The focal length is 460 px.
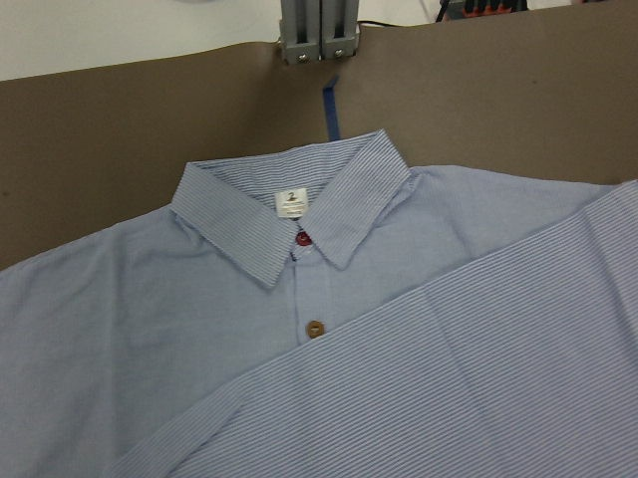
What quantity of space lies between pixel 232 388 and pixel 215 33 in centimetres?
43.4

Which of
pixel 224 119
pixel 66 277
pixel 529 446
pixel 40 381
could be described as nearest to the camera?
pixel 529 446

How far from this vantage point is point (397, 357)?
32.9cm

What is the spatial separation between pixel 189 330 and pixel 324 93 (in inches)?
9.06

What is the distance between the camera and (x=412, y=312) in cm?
34.0

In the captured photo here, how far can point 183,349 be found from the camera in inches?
13.23

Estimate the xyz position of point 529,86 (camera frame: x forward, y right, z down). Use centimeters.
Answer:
(40.9, 18.6, -13.5)

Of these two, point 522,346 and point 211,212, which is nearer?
point 522,346

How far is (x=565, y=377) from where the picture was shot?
0.323 m

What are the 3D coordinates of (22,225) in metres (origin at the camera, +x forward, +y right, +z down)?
(0.371, -0.240, -0.010)

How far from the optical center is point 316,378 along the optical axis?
32.5 centimetres

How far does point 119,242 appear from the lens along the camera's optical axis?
1.194 feet

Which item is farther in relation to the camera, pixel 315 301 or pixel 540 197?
pixel 540 197

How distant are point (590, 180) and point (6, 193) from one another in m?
0.482

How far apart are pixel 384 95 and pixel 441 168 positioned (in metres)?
0.085

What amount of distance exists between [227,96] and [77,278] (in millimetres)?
196

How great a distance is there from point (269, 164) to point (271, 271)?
0.094 m

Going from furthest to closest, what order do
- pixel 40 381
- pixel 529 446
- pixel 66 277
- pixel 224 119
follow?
pixel 224 119
pixel 66 277
pixel 40 381
pixel 529 446

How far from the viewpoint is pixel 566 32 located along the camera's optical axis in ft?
1.406

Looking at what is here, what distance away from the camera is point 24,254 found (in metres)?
0.363

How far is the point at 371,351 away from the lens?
331 millimetres

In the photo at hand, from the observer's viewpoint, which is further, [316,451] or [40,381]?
[40,381]

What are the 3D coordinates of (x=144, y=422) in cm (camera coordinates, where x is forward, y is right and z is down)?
(32.0, -12.2, 12.9)
